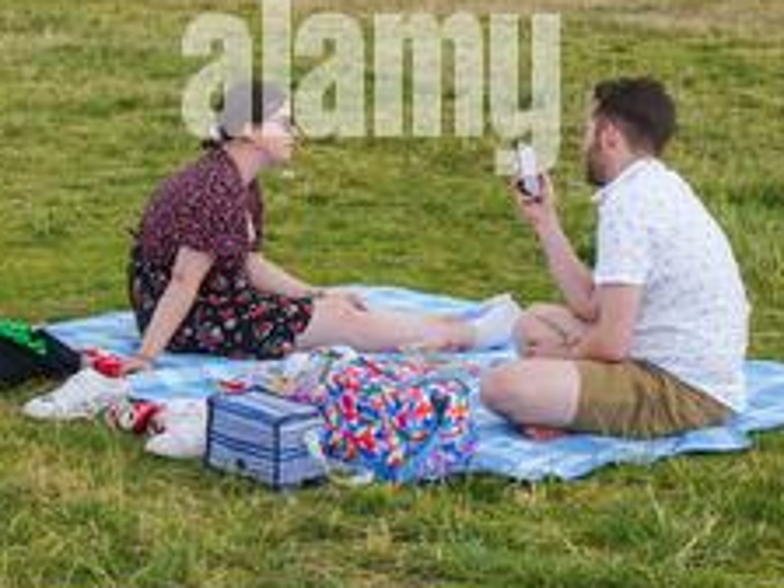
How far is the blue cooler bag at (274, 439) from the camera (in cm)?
636.7
